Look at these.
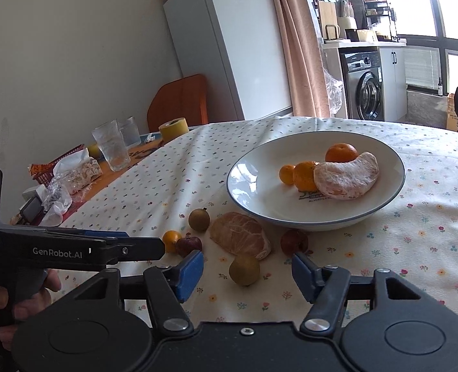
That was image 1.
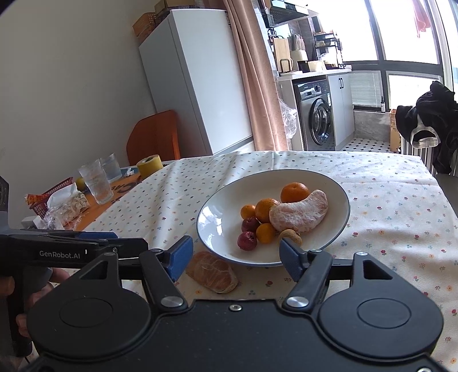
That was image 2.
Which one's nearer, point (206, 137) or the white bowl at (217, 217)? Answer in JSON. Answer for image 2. {"estimate": "white bowl at (217, 217)"}
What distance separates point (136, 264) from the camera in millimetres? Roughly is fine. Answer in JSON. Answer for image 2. {"estimate_mm": 81}
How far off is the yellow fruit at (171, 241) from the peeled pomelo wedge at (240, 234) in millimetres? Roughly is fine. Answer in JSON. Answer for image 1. {"estimate_mm": 76}
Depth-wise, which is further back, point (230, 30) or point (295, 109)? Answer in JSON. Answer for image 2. {"estimate": "point (295, 109)"}
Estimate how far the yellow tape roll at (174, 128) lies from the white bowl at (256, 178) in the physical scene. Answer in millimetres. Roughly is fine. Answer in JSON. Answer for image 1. {"estimate_mm": 402}
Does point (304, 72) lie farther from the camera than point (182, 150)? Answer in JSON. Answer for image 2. {"estimate": true}
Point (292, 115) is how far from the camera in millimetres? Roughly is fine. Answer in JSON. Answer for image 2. {"estimate_mm": 1475}
